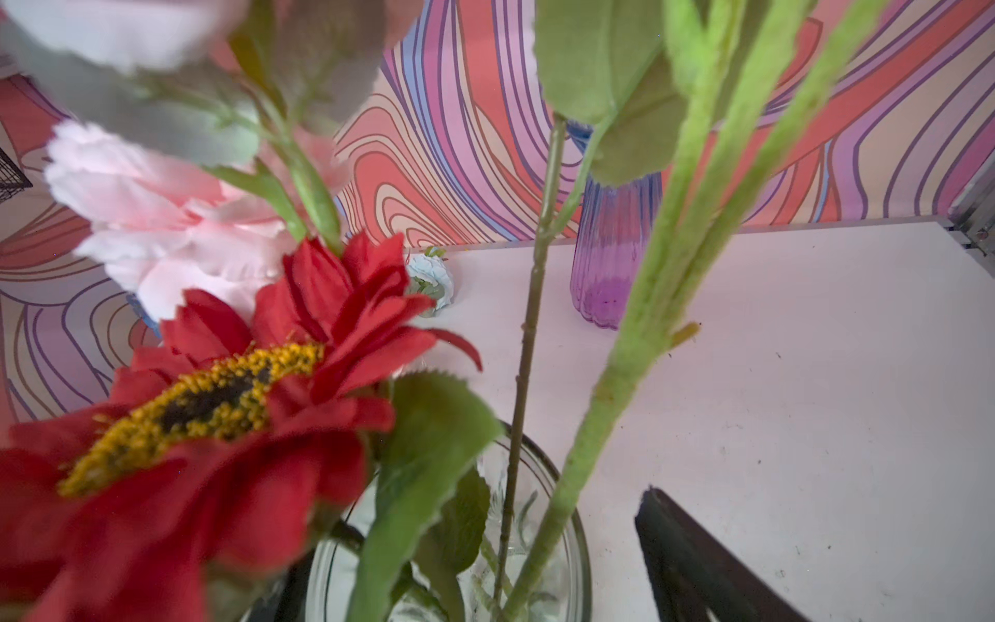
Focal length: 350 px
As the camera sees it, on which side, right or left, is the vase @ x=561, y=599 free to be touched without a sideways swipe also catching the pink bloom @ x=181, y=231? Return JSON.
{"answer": "right"}

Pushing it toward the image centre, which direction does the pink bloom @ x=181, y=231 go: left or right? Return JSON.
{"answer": "right"}

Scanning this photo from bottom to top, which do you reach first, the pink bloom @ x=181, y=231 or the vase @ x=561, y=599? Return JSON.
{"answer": "the vase"}

